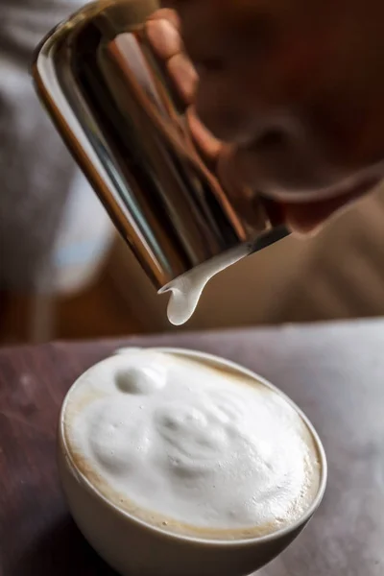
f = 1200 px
Pick the larger object: the cup rim seen at (183, 536) or the dripping milk stream seen at (197, 284). The cup rim.
How far is the dripping milk stream seen at (197, 284) from the cup rim seen at (183, 536) (centimetres)? 9.0cm.
